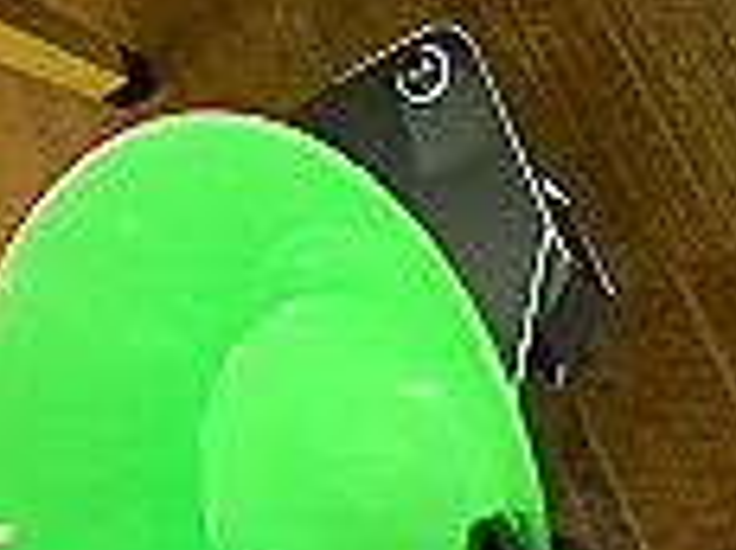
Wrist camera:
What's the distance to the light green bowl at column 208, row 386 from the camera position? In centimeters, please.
About 19.8 cm.
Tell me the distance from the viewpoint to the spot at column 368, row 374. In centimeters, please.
About 17.2 cm.
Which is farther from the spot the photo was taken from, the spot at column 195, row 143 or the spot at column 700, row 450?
The spot at column 700, row 450.
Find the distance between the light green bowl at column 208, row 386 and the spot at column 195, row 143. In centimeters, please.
About 8.2 cm.
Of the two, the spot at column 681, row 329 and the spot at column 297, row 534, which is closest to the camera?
The spot at column 297, row 534.
